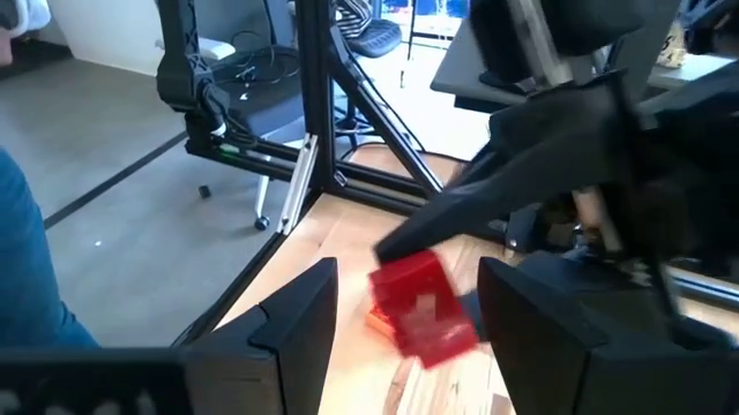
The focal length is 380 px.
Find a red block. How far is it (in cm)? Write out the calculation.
Pixel: (422, 304)
Endpoints: (393, 261), (444, 360)
Apparent size = sqrt((444 - 393)^2 + (360 - 261)^2) = 111 px
True size: about 3.3 cm
Distance from the camera = focal length * true size / apparent size = 380 * 3.3 / 111 = 11.3 cm
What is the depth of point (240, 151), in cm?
67.7
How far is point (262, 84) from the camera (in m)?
1.482
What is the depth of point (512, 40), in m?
0.149
